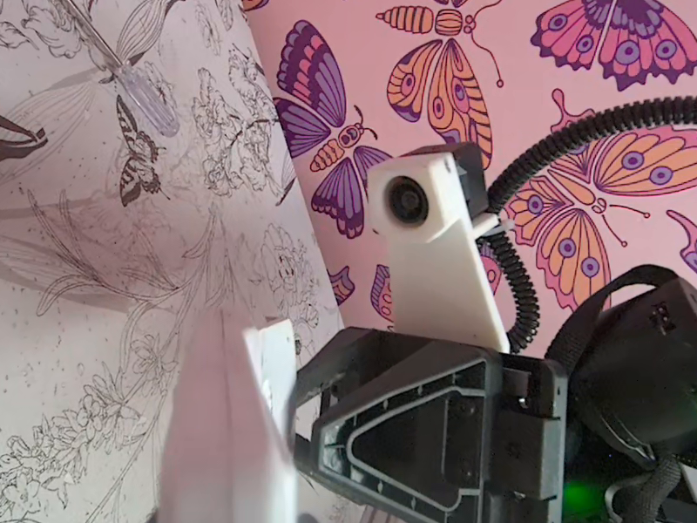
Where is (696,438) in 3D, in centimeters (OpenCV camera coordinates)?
(14.5, 6.9, 29.8)

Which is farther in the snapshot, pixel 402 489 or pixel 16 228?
pixel 16 228

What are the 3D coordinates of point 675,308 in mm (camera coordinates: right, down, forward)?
(134, 17, 287)

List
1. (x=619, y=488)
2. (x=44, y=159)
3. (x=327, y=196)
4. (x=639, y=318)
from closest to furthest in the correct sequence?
1. (x=639, y=318)
2. (x=619, y=488)
3. (x=44, y=159)
4. (x=327, y=196)

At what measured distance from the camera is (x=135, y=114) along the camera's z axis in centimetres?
45.4

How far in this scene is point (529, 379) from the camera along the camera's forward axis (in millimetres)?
247

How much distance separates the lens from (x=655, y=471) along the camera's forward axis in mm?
316

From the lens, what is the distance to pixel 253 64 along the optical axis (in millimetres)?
747

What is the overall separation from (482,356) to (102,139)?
30.8 centimetres

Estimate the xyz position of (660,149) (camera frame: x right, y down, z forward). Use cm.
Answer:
(34.2, -12.4, 74.5)

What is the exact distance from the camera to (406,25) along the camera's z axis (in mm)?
778

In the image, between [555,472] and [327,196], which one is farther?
[327,196]

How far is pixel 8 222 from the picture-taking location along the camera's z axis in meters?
0.306

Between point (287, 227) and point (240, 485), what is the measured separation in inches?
25.47

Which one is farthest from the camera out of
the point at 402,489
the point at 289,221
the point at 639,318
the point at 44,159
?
the point at 289,221

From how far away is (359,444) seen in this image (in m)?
0.224

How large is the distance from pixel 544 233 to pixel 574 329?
50.0cm

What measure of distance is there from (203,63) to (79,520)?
440mm

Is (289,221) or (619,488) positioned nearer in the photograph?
(619,488)

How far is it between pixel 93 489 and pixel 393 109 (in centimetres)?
60.7

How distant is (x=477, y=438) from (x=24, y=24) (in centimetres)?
35.5

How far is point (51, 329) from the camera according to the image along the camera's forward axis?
0.320 meters

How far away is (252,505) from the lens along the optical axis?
68 millimetres
